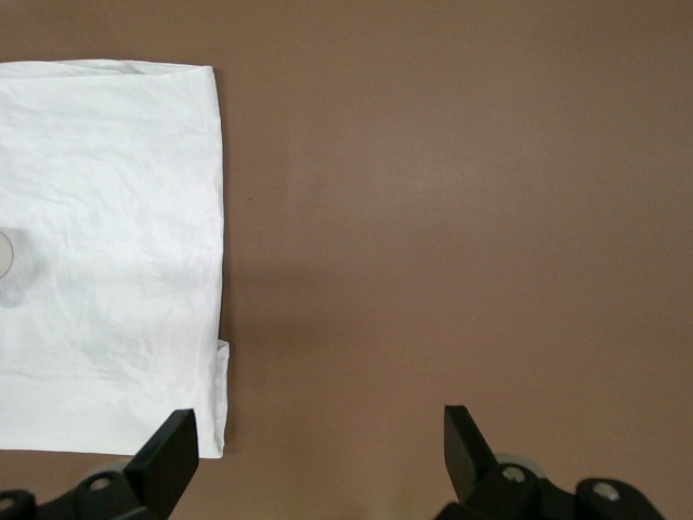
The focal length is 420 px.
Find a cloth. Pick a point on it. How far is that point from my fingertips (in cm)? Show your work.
Where the fingertips would meet: at (321, 414), depth ≈ 16.4 cm
Cloth: at (112, 211), depth ≈ 63.3 cm
Forward = object depth - fingertip depth = 63.3 - 16.4 = 46.9 cm
Right of the fingertips ≈ -35.0 cm
Down from the fingertips ≈ -13.6 cm
Straight-line distance = √(forward² + right² + down²) = √(46.9² + (-35.0)² + (-13.6)²) = 60.1 cm
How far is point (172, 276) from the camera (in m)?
0.641
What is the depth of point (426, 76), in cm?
61.3
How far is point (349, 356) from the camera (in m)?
0.663
